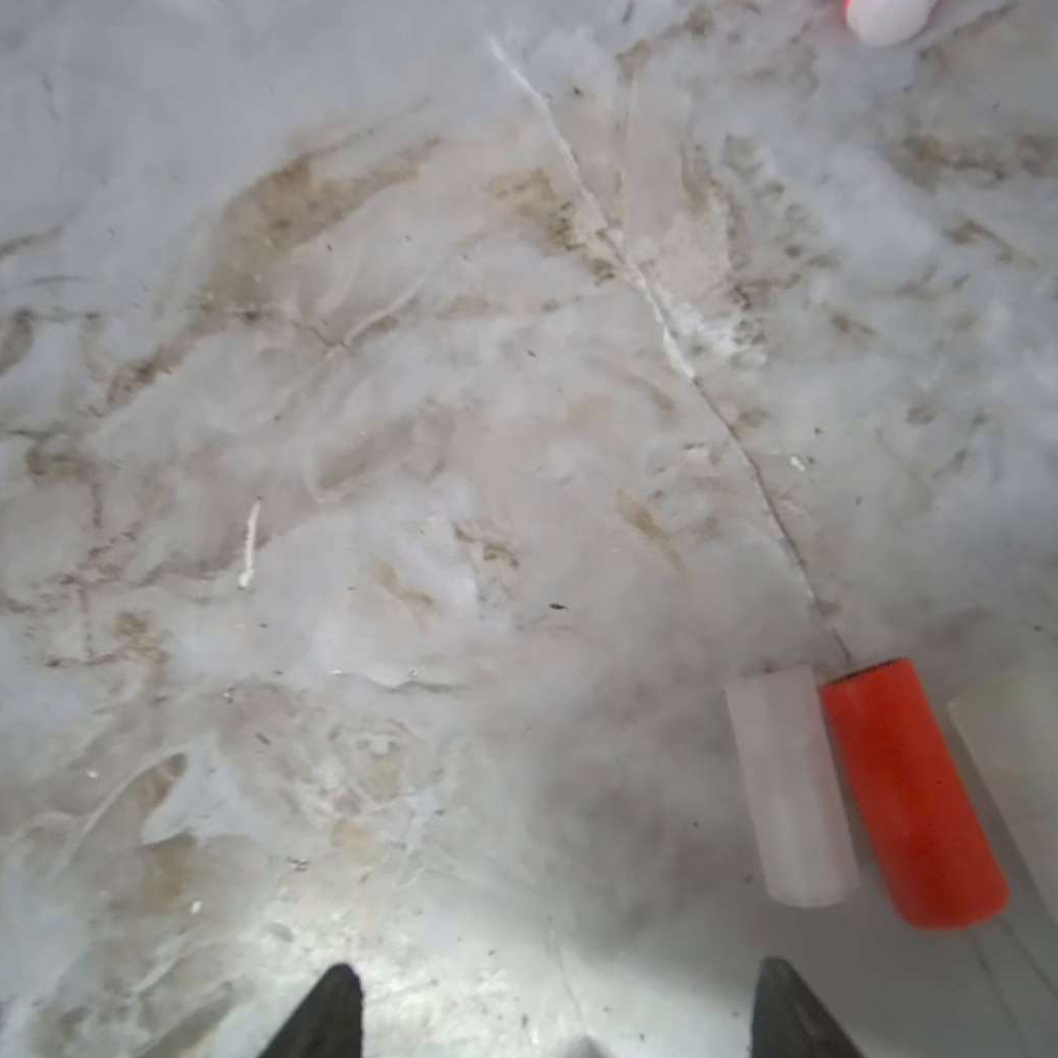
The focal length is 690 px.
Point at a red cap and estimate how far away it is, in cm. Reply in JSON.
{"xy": [933, 851], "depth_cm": 10.8}
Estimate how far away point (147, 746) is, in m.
0.162
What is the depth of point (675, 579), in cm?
13.4
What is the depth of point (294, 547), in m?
0.156
